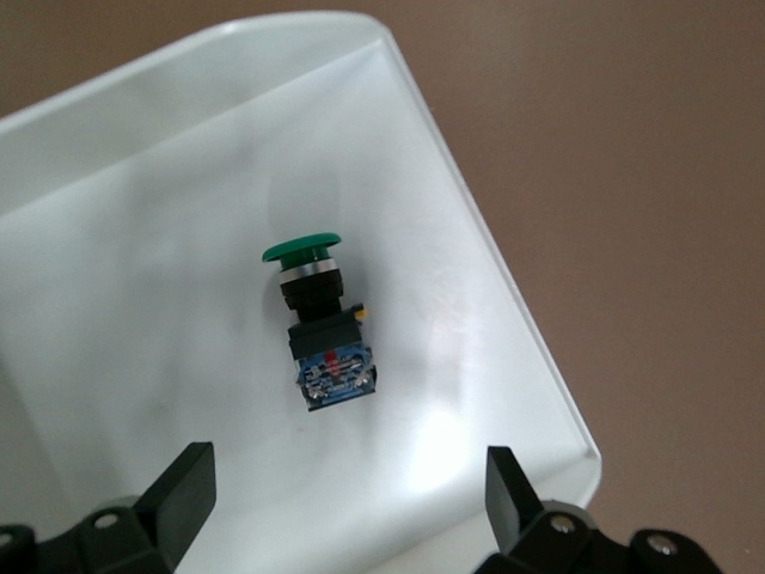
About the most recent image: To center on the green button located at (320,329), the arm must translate left.
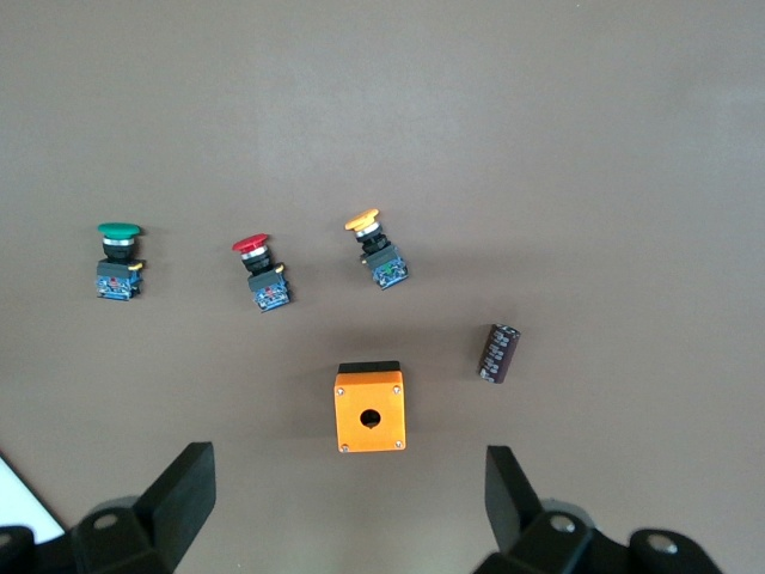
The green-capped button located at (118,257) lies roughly 17 inches from the fingertips.
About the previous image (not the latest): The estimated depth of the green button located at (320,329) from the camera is 8 inches.
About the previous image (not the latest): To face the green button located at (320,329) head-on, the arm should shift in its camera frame up.
